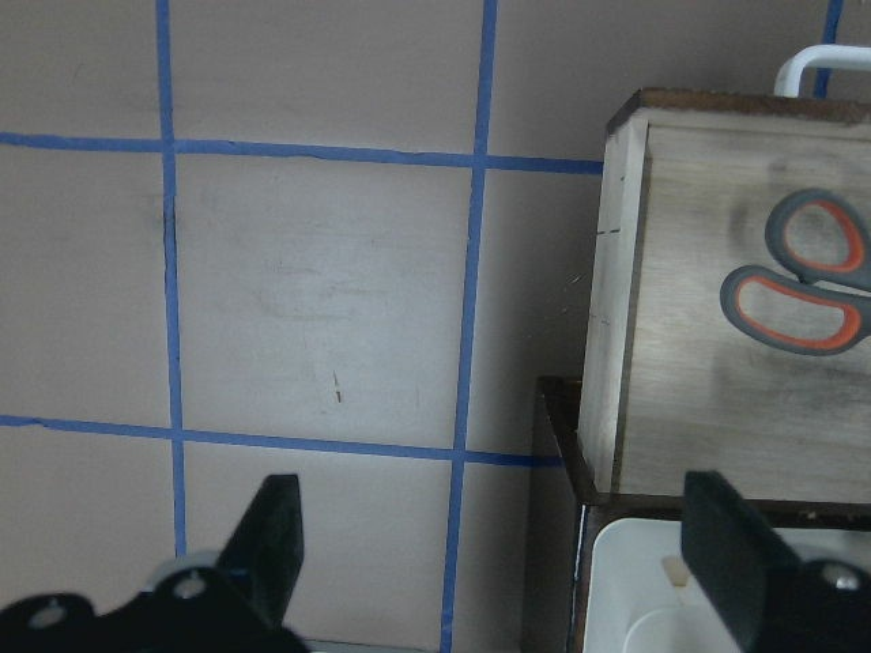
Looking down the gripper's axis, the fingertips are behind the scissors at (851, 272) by 22 centimetres.
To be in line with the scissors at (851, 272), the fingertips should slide 21 centimetres right.
